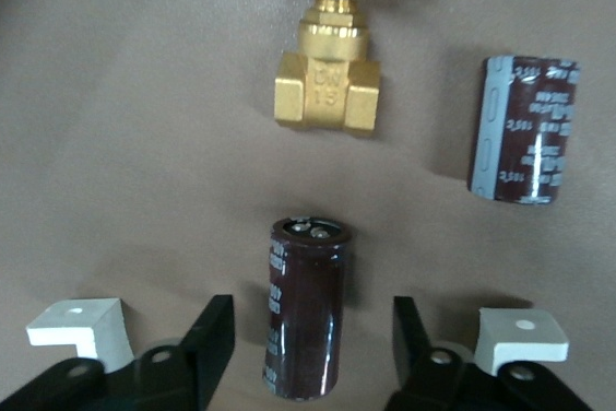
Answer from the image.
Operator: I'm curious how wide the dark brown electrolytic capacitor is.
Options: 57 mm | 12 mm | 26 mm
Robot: 26 mm
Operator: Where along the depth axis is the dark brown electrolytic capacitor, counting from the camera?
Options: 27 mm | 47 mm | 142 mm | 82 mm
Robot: 142 mm
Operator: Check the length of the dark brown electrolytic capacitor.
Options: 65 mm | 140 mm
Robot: 65 mm
